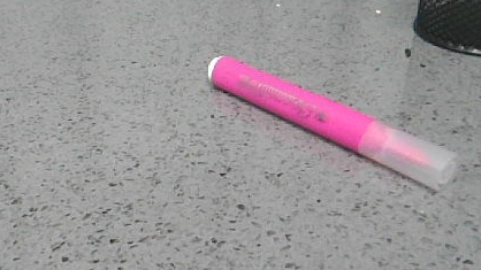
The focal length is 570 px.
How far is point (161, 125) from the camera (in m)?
0.269
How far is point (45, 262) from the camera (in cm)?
19.6
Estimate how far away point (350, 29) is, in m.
0.350
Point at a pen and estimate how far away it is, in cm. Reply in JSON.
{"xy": [425, 162], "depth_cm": 21.8}
